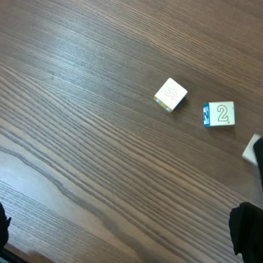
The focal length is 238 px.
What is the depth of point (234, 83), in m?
0.32
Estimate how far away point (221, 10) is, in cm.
32.4
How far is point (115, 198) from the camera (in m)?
0.33
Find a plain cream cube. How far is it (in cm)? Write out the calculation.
Pixel: (170, 94)
Edges: (161, 105), (179, 84)
Apparent size = √((179 − 161)² + (105 − 84)²) = 28 px
Actual size ≈ 3.5 cm
Depth = focal length × actual size ÷ apparent size = 238 × 3.5 ÷ 28 = 29.8 cm
